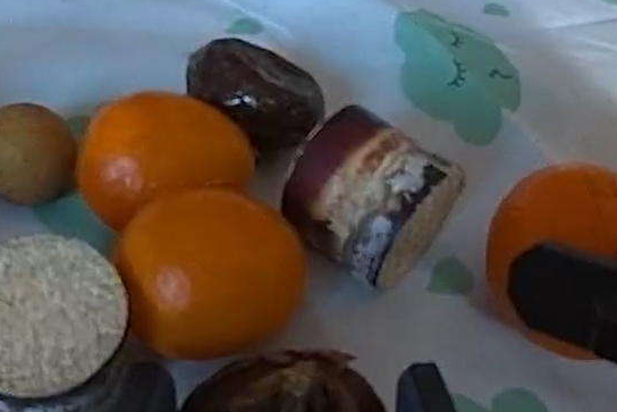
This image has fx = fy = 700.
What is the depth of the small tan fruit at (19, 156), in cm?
17.2
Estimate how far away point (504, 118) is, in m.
0.205
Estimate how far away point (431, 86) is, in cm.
21.6
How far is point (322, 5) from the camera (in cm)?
24.0
